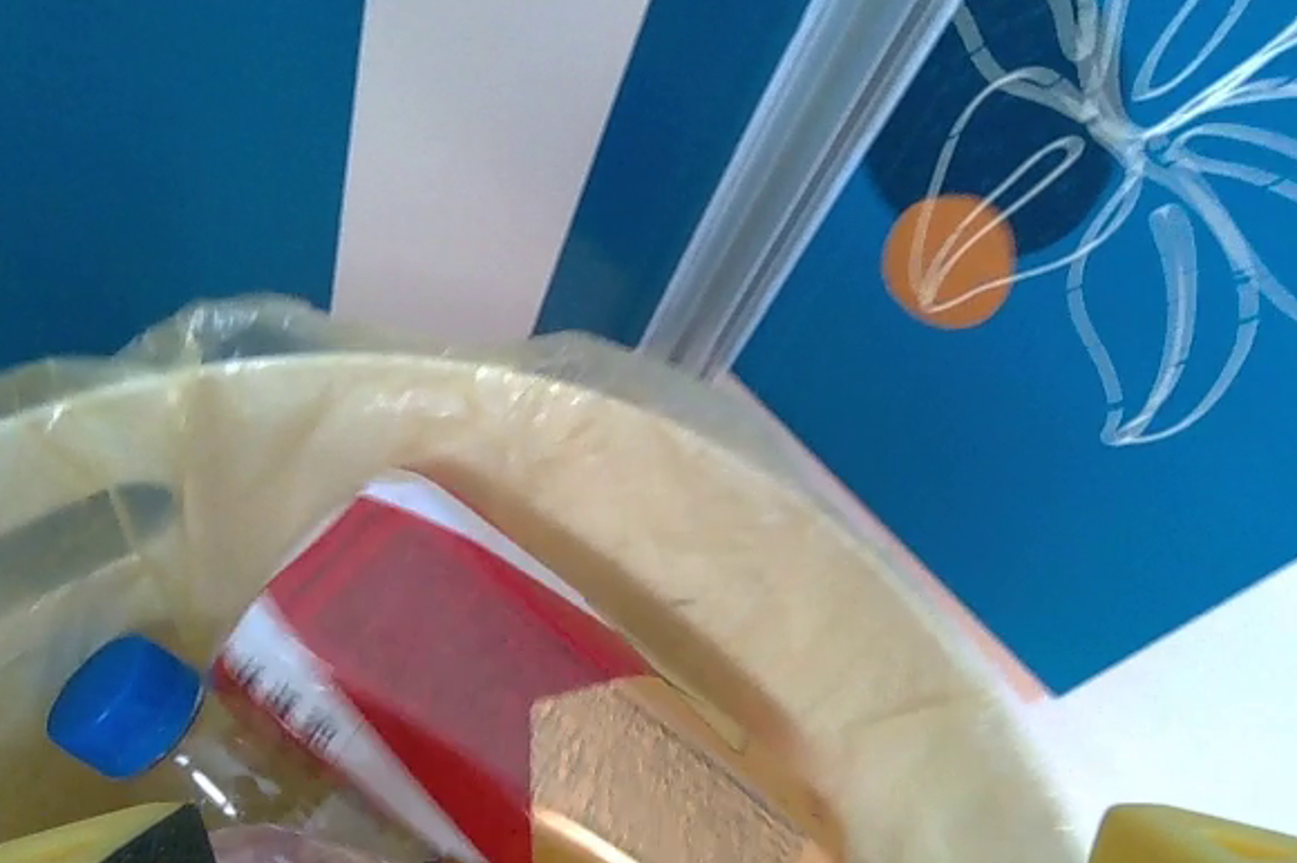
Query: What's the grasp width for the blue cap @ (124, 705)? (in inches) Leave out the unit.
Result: 1.1
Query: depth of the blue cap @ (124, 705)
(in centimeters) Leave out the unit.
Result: 20.0
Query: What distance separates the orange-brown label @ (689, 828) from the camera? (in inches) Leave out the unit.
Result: 7.1
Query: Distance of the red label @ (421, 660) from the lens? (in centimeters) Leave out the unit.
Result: 17.6
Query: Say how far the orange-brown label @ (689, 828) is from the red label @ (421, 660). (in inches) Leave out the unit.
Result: 2.5
